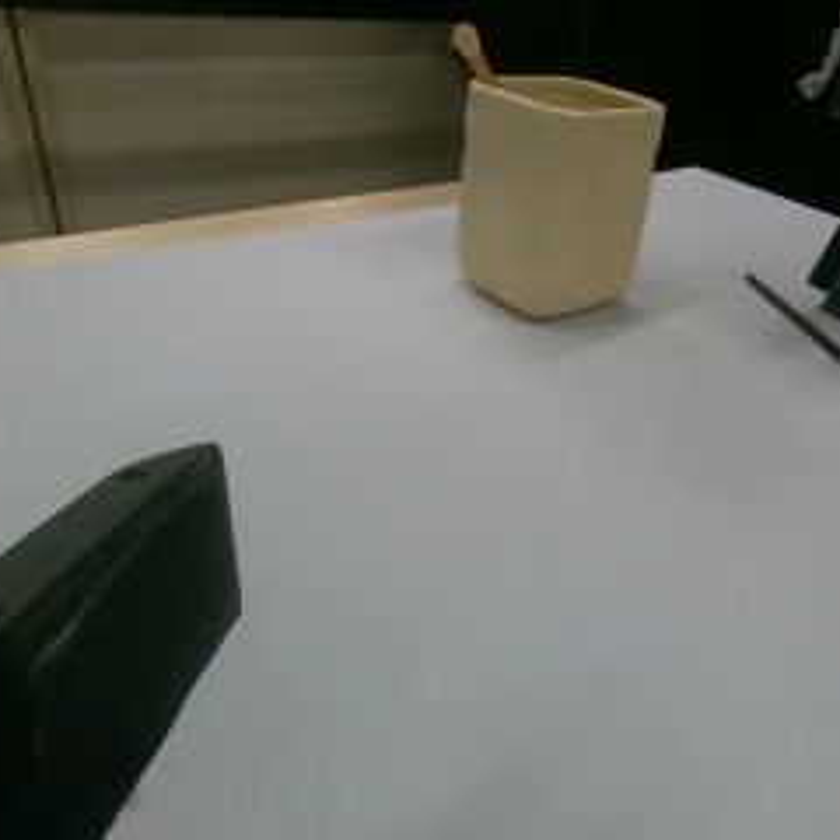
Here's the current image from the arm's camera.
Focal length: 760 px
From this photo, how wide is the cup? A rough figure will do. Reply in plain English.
Around 0.10 meters, I'd say.

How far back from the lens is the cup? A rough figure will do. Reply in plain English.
I'd estimate 0.35 meters.

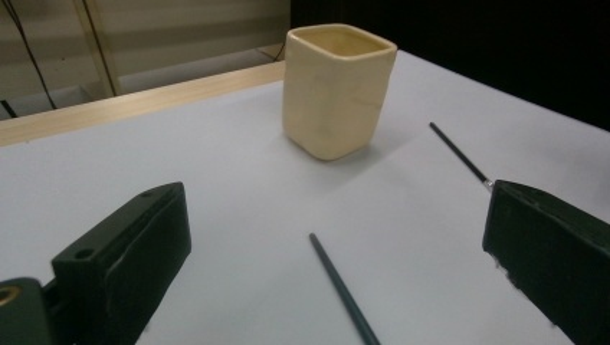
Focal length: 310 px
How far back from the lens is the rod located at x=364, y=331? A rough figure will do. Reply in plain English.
I'd estimate 0.19 meters.

